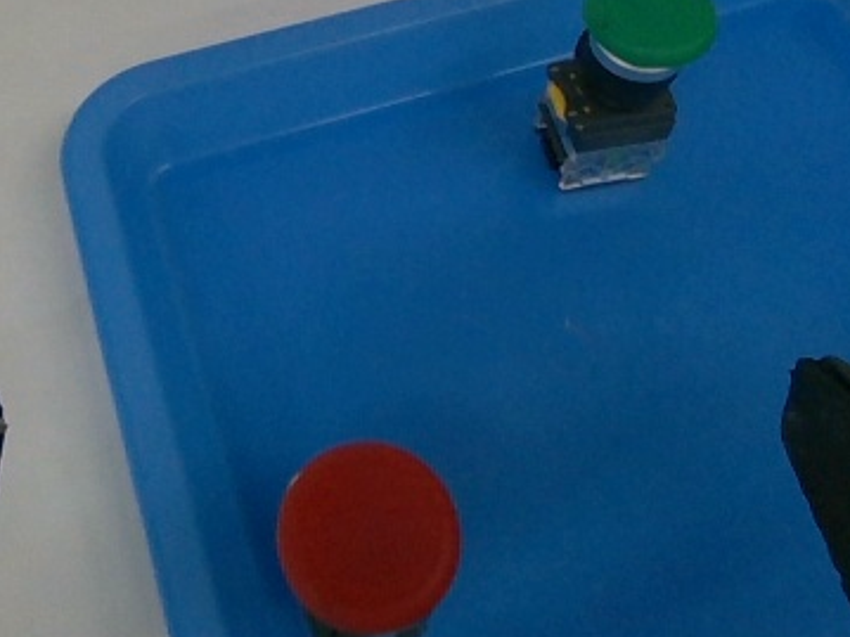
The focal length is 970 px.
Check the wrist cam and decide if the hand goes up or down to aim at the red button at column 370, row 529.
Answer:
down
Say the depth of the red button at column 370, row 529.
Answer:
about 0.199 meters
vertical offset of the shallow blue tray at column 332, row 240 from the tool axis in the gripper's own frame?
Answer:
down by 0.107 meters
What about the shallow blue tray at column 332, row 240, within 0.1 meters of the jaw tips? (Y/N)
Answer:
N
